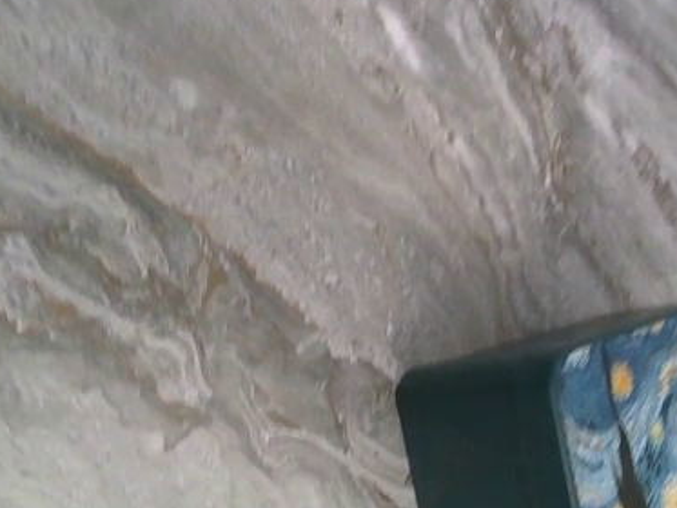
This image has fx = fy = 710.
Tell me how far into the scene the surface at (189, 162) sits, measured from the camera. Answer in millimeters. About 240 millimeters.
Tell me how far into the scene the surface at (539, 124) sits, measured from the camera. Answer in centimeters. 37.1 centimeters or so.
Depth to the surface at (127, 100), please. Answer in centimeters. It's roughly 23.1 centimeters from the lens.
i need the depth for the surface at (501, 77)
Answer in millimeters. 358 millimeters.
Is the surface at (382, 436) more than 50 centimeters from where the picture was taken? Nope.
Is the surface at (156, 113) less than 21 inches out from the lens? Yep.
